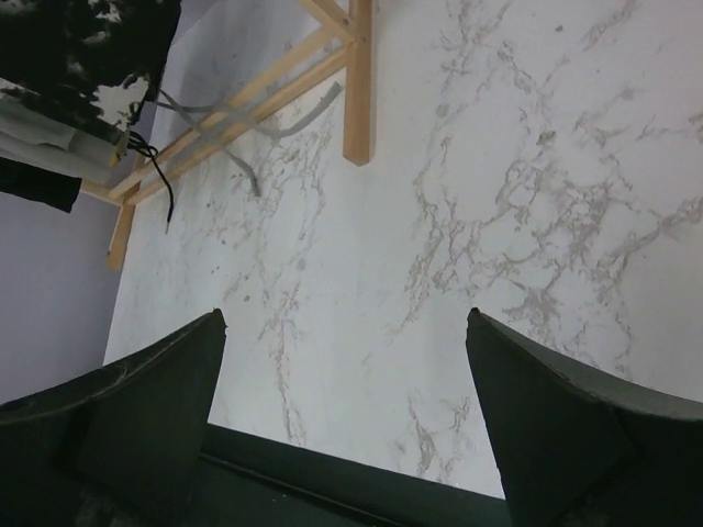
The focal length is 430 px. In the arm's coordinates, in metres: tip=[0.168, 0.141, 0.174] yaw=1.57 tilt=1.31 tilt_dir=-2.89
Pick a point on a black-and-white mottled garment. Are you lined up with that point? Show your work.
Black-and-white mottled garment: at (81, 60)
Where the gripper would land if lowered straight down: (530, 363)
Offset right in the picture ~ -0.308 m
Offset up in the picture ~ 0.298 m
Picture right, in the arm's axes = (cos(yaw), sin(yaw)) = (cos(1.57), sin(1.57)) = (0.001, 1.000)
Picture up, in the arm's axes = (-sin(yaw), cos(yaw)) = (-1.000, 0.001)
Move = offset right * picture right + offset up * picture up = -0.308 * (0.001, 1.000) + 0.298 * (-1.000, 0.001) = (-0.298, -0.308) m
Target = tip + move = (0.168, 0.141) + (-0.298, -0.308) = (-0.130, -0.167) m
Distance to move = sqrt((-0.298)**2 + (-0.308)**2) = 0.429 m
Lined up (within 0.02 m)? 0.429 >= 0.02, so no
